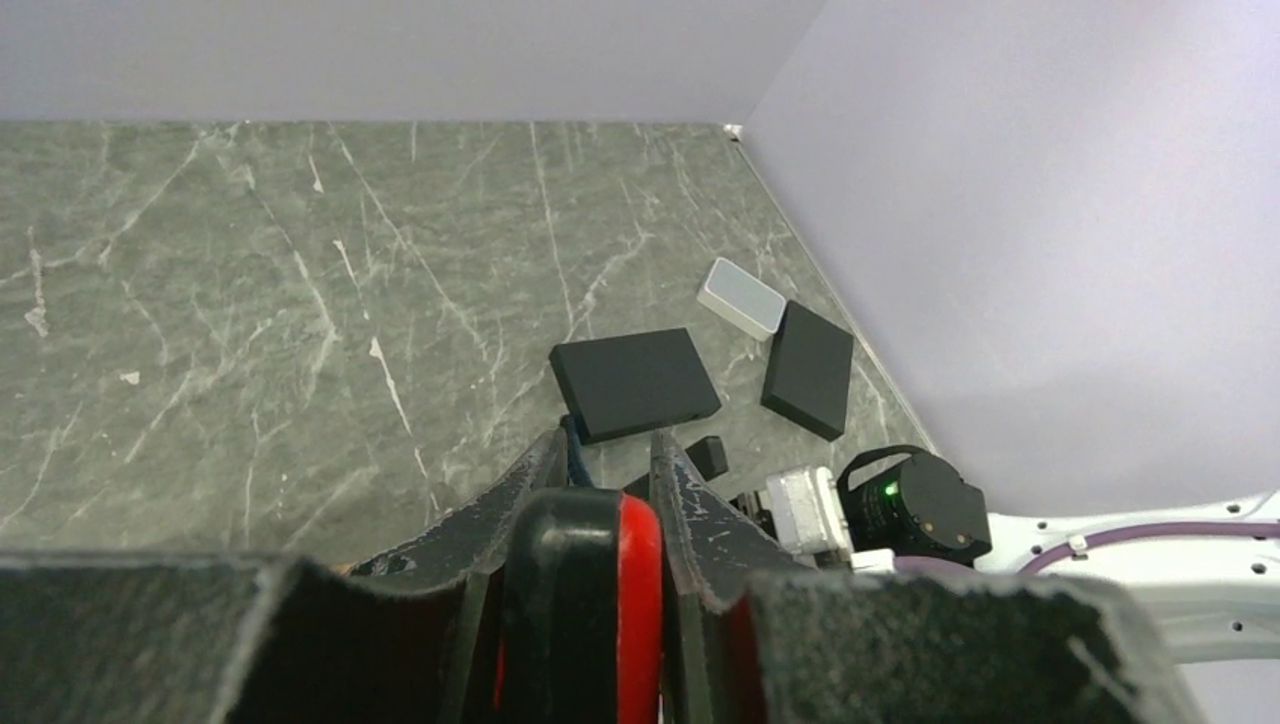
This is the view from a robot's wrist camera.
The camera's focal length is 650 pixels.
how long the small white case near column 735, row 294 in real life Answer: Roughly 4.2 inches at its longest.
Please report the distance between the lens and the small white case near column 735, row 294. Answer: Somewhere near 31.1 inches.
